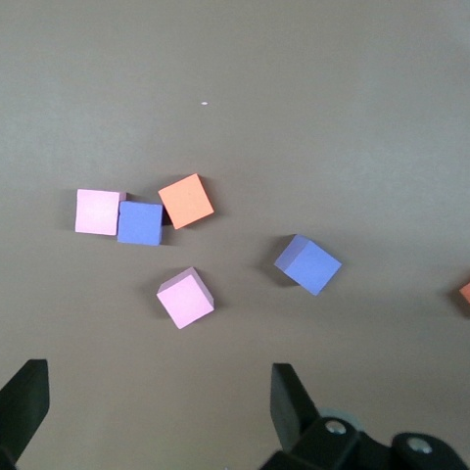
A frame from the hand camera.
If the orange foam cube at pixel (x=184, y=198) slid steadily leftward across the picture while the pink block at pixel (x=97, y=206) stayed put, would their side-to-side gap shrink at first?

yes

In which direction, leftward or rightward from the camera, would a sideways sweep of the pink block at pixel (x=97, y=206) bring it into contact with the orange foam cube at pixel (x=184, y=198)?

rightward

